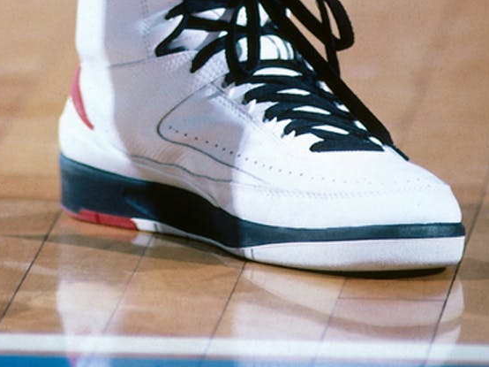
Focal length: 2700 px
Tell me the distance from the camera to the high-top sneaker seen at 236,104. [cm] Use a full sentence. The z-distance from the camera to the high-top sneaker seen at 236,104 is 180 centimeters.
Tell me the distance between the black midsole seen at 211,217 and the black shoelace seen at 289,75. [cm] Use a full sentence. The segment joining the black midsole seen at 211,217 and the black shoelace seen at 289,75 has a length of 11 centimeters.
